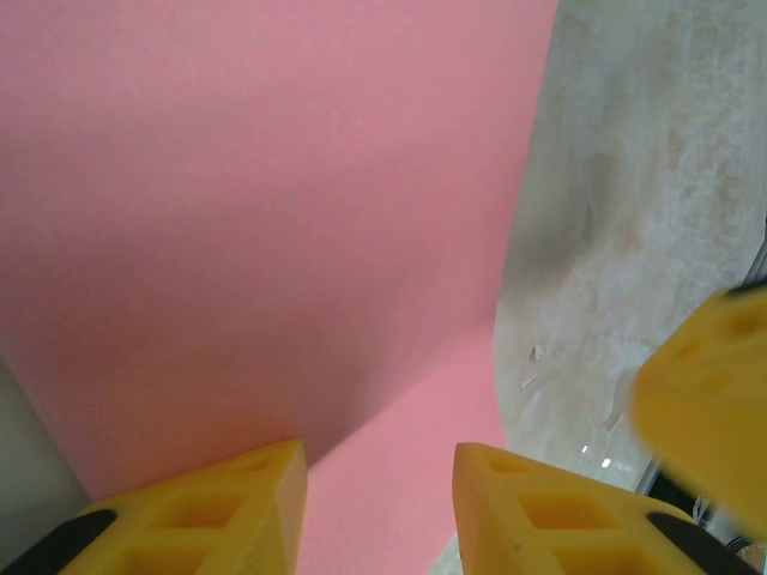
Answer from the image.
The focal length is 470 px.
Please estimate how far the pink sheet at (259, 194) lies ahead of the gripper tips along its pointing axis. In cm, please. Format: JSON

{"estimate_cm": 1.3}

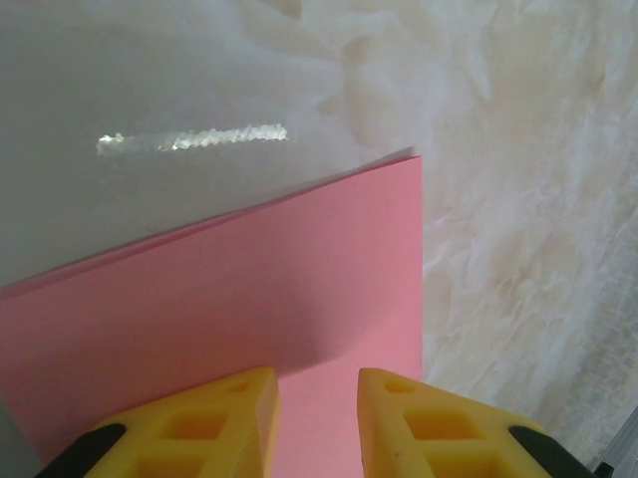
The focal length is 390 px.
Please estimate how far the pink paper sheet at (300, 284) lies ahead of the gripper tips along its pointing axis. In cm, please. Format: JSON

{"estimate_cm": 0.6}

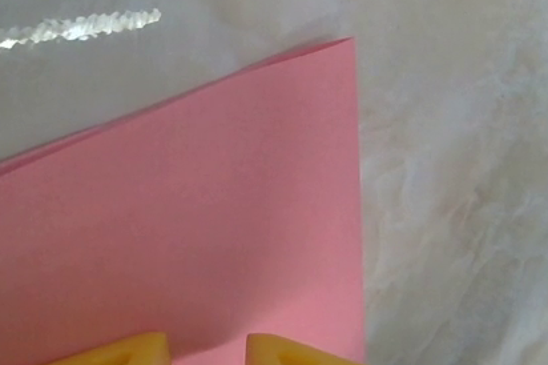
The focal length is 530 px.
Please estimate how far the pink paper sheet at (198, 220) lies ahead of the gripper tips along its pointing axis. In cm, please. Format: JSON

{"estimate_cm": 0.6}

